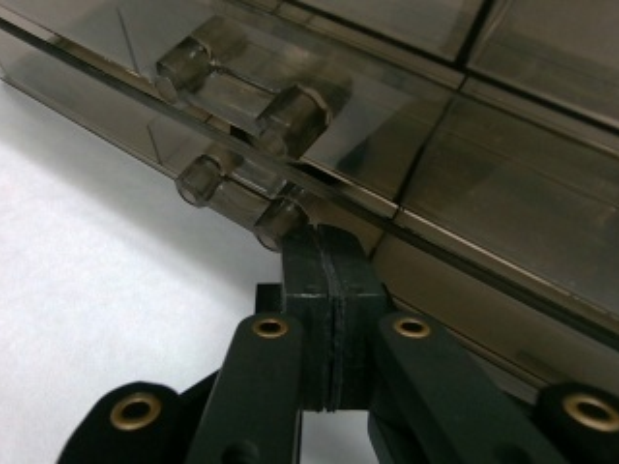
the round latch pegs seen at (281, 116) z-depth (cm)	7.4
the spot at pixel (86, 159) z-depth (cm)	13.4
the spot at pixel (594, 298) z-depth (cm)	7.8
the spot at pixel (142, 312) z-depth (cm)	11.0
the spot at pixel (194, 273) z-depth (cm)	11.7
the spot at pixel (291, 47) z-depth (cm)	7.1
